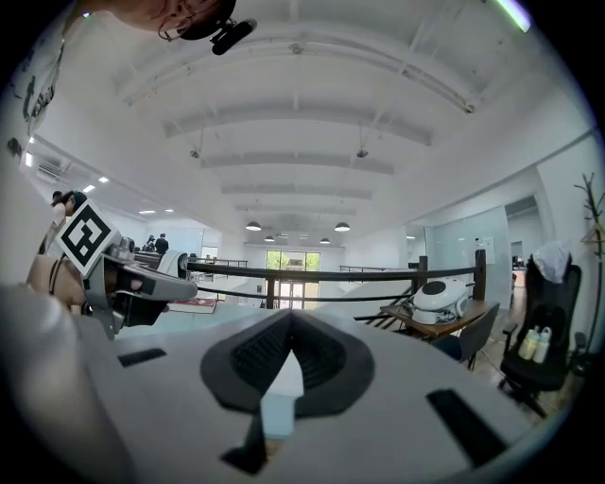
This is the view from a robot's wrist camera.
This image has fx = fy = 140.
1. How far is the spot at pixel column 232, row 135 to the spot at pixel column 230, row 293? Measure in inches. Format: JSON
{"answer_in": 137.1}
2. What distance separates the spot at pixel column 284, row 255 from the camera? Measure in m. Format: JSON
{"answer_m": 6.858}
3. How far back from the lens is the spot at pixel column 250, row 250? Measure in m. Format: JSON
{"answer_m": 6.683}
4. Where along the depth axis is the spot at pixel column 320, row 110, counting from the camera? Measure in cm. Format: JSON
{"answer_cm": 208.7}
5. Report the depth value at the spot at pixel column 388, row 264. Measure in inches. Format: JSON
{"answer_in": 168.4}
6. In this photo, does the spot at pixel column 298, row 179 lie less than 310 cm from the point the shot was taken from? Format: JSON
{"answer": false}
